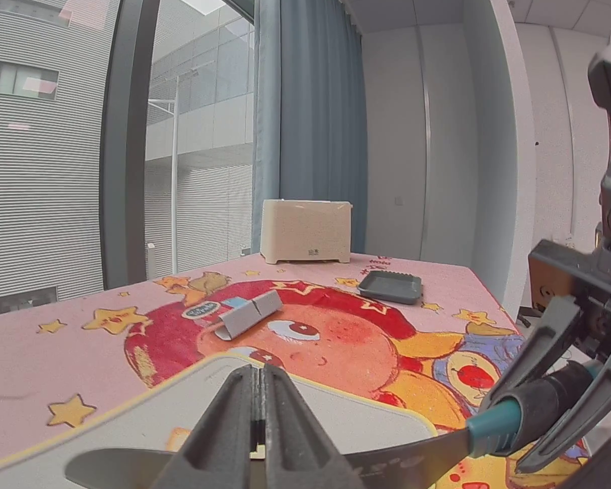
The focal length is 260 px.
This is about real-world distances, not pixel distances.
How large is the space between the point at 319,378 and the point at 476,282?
0.525 m

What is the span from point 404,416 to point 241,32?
62.84 inches

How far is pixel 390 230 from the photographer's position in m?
3.066

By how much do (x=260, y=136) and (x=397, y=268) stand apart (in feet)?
2.613

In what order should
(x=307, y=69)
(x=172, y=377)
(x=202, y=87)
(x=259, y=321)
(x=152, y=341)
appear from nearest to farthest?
(x=172, y=377), (x=152, y=341), (x=259, y=321), (x=202, y=87), (x=307, y=69)

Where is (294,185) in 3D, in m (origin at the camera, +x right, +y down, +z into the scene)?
(-0.044, -0.265, 1.174)

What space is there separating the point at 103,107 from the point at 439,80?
3.113 meters

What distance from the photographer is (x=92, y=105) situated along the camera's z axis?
1.926 ft

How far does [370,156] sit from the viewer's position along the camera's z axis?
2.977m

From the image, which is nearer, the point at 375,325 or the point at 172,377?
the point at 172,377

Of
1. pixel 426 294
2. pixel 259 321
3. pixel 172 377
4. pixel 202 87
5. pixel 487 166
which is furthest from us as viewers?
pixel 487 166

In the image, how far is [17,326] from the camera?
0.193 meters

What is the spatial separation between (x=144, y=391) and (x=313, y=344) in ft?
0.590

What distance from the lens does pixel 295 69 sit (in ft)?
3.620

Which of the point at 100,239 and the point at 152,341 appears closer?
the point at 152,341

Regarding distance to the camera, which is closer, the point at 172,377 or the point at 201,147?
the point at 172,377

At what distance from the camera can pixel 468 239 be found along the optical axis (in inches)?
106.23

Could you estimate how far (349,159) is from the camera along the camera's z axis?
90.41 inches

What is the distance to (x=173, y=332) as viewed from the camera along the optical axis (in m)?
0.275

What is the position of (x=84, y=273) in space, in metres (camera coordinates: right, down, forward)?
(-0.687, 0.102, 0.647)

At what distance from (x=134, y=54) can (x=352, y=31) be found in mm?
2701

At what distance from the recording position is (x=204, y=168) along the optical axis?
1028 mm

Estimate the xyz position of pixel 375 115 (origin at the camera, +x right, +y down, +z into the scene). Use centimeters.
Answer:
(84.4, -144.8, 284.7)
